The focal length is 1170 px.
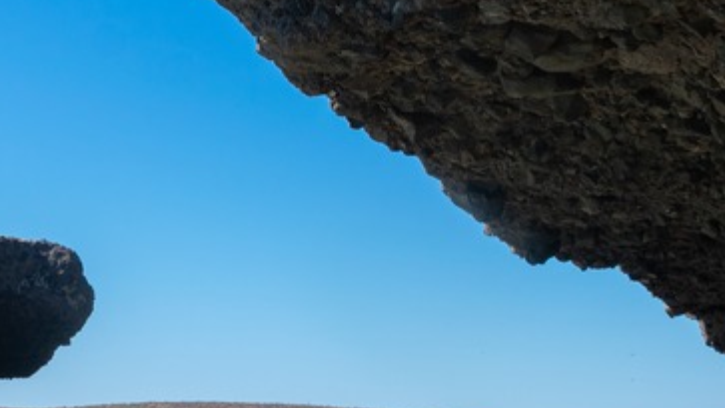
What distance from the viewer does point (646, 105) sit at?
32.0ft

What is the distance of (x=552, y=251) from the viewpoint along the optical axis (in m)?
13.6

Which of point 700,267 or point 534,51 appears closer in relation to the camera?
point 534,51

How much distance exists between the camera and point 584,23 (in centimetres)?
856

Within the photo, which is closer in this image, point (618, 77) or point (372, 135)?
point (618, 77)

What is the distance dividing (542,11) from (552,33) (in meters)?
0.32

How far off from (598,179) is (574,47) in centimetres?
286

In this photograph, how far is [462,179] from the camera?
1235 centimetres

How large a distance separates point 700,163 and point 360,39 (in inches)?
134

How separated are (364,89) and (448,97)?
0.75 m

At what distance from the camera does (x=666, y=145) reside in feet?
34.6

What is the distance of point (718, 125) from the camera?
9852 millimetres

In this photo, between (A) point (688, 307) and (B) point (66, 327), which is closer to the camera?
(A) point (688, 307)

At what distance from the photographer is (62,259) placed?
32.5 m

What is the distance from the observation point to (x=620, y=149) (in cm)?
1077

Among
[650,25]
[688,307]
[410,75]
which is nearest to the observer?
[650,25]

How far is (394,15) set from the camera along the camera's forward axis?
9114mm

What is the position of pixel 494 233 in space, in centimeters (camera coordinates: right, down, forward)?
(149, 33, 1353)

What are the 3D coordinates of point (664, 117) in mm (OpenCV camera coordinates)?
(2477, -719, 9949)

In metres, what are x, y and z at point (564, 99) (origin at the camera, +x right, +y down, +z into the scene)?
(1.66, -0.87, 9.89)

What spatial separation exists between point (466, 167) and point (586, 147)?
4.81 feet

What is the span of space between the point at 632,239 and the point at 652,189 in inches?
67.9

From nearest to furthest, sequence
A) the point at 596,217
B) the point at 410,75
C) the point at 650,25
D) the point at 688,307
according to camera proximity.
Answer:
the point at 650,25
the point at 410,75
the point at 596,217
the point at 688,307
